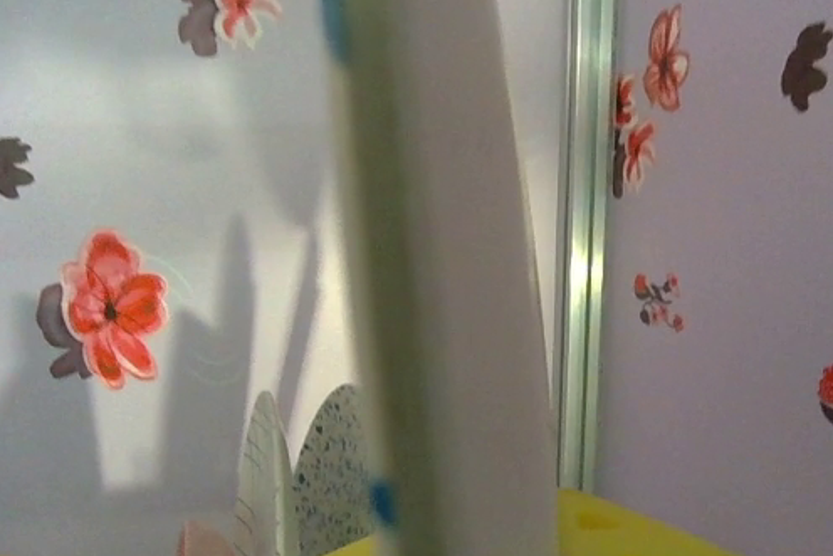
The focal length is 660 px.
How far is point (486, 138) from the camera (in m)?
0.064
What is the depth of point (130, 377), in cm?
49.9
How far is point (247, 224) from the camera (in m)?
0.501
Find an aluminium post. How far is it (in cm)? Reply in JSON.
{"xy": [588, 115], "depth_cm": 53.1}
